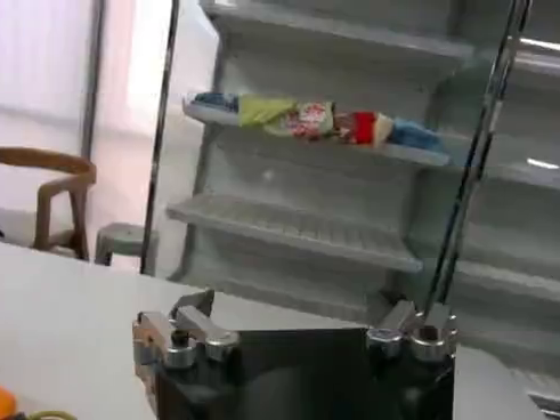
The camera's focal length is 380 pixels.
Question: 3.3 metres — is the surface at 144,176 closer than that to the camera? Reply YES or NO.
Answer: YES

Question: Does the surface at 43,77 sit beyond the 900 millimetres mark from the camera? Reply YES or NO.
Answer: YES

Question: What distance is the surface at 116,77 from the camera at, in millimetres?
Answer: I'd estimate 1890 millimetres.

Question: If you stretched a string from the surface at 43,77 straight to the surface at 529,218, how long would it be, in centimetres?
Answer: ~233.8 centimetres

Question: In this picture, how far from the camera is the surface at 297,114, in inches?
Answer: Estimated at 47.9 inches.

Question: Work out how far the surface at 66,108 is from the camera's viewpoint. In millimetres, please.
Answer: Maybe 1968 millimetres.

